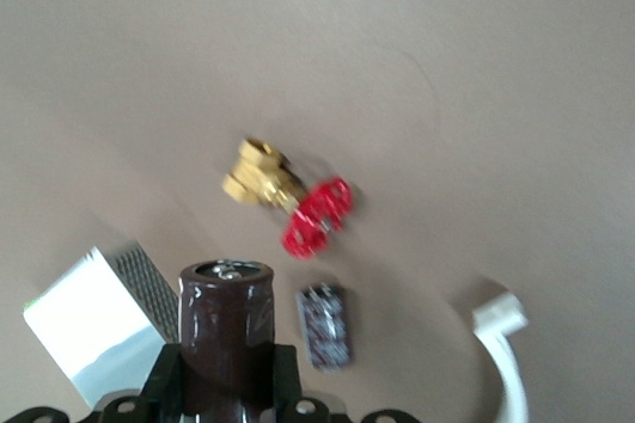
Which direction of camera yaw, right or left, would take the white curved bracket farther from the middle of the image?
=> left
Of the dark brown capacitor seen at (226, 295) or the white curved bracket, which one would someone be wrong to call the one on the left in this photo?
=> the white curved bracket
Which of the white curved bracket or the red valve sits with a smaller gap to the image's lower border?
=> the white curved bracket
